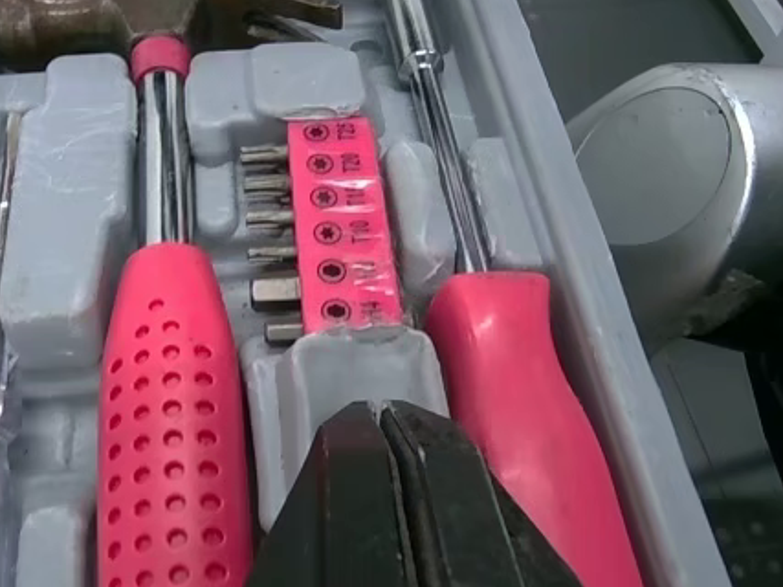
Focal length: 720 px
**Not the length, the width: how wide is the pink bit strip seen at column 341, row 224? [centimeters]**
1.6 cm

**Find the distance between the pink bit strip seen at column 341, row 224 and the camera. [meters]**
Roughly 0.122 m.

